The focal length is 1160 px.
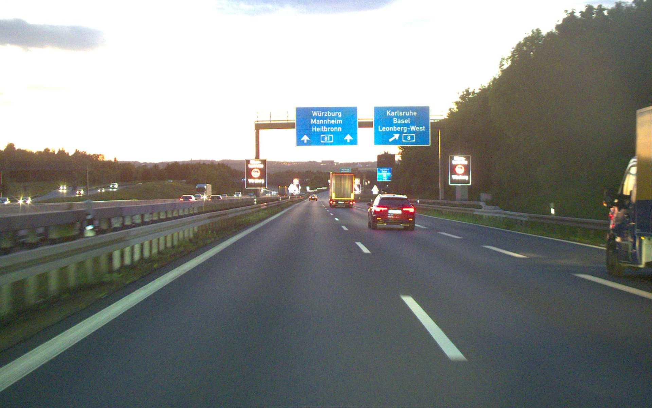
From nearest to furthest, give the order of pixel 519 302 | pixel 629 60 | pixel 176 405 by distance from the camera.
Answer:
pixel 176 405 → pixel 519 302 → pixel 629 60

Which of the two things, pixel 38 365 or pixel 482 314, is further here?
pixel 482 314

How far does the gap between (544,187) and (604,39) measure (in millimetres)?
12341

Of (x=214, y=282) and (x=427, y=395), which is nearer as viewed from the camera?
(x=427, y=395)

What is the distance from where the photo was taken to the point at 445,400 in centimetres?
838

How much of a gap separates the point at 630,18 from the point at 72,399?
192 feet

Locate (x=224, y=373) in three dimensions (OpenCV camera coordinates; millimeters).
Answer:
(-813, 1406, 9516)

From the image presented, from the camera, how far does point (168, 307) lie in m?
14.8

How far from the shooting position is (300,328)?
1252cm

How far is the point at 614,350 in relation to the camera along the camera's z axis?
37.0ft

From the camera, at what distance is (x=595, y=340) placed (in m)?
11.9

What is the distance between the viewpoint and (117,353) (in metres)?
10.6

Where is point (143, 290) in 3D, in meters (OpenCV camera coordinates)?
(-2.63, 1.31, 16.94)

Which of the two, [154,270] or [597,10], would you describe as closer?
[154,270]

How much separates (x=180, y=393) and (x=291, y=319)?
193 inches

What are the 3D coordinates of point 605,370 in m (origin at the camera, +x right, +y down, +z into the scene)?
(2.40, 1.44, 9.91)

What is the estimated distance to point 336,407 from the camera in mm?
8030

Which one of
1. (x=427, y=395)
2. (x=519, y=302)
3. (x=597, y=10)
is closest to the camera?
(x=427, y=395)

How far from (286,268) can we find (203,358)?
1159 cm

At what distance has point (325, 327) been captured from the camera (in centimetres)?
1267

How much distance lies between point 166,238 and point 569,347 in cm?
1712

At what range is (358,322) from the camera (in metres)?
13.2

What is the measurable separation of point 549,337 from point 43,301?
697 cm
